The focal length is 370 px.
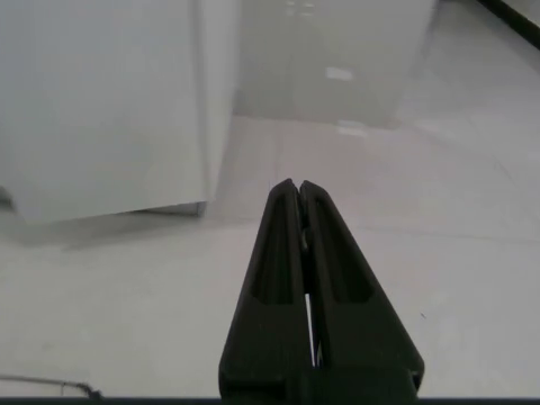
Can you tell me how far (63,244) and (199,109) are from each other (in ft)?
1.604

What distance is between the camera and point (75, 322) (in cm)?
74.6

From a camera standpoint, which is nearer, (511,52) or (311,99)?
(311,99)

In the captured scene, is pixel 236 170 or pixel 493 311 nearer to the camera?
pixel 493 311

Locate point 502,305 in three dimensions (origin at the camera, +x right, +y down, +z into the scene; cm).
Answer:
(53.3, 23.6, 82.8)

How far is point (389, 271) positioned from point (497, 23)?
212.0 centimetres

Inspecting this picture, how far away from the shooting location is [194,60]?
62.2cm

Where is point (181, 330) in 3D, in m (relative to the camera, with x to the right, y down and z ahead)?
(-0.178, 0.259, 0.743)

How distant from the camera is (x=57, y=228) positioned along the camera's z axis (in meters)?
0.910

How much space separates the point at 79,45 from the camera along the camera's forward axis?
1.999 ft

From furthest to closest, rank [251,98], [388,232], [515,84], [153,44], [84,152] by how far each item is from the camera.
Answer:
[515,84] > [251,98] > [388,232] > [84,152] > [153,44]

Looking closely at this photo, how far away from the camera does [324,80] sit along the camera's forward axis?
1.234m

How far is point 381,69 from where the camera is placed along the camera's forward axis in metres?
1.208

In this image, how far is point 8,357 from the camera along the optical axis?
0.695 metres

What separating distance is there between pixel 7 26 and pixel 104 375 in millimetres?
617

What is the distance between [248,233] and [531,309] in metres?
0.681

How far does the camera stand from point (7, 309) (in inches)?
29.87

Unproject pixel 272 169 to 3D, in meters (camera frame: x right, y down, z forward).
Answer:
(0.009, -0.100, 1.106)

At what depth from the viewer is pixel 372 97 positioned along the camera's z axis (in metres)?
1.278

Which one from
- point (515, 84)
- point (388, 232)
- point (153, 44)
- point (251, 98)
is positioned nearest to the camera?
point (153, 44)

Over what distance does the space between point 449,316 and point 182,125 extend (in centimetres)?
70.0

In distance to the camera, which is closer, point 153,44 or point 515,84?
point 153,44

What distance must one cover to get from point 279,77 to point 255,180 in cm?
39.8
